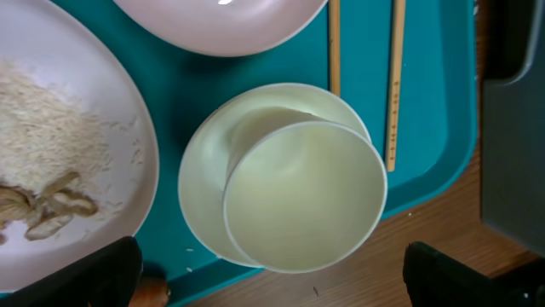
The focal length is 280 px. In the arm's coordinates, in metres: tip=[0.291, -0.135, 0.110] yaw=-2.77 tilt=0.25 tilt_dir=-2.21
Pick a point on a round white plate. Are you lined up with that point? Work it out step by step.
Round white plate: at (48, 43)
Going straight down, the gripper lands at: (239, 152)
Offset right in the image ≈ -0.104 m
Offset up in the image ≈ 0.070 m
Image right, in the arm's axes = (cos(yaw), sin(yaw)) = (cos(-2.77), sin(-2.77)) = (-0.932, -0.363)
Image up, in the arm's axes = (-sin(yaw), cos(yaw)) = (0.363, -0.932)
Move = offset right · image right + offset up · image up = -0.104 · (-0.932, -0.363) + 0.070 · (0.363, -0.932) = (0.122, -0.027) m
Goal = tip + move = (0.291, -0.135) + (0.122, -0.027) = (0.413, -0.162) m
Distance to move = √(0.122² + (-0.027)²) = 0.125 m
Lined up (within 0.02 m)? 0.125 ≥ 0.02, so no
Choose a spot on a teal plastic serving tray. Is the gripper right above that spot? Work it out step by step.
Teal plastic serving tray: at (188, 81)
Going straight down, the gripper lands at: (239, 152)
Offset right in the image ≈ -0.031 m
Offset up in the image ≈ 0.050 m
Image right, in the arm's axes = (cos(yaw), sin(yaw)) = (cos(-2.77), sin(-2.77)) = (-0.932, -0.363)
Image up, in the arm's axes = (-sin(yaw), cos(yaw)) = (0.363, -0.932)
Move = offset right · image right + offset up · image up = -0.031 · (-0.932, -0.363) + 0.050 · (0.363, -0.932) = (0.047, -0.035) m
Goal = tip + move = (0.291, -0.135) + (0.047, -0.035) = (0.338, -0.170) m
Distance to move = √(0.047² + (-0.035)²) = 0.059 m
Lined up (within 0.02 m)? 0.059 ≥ 0.02, so no
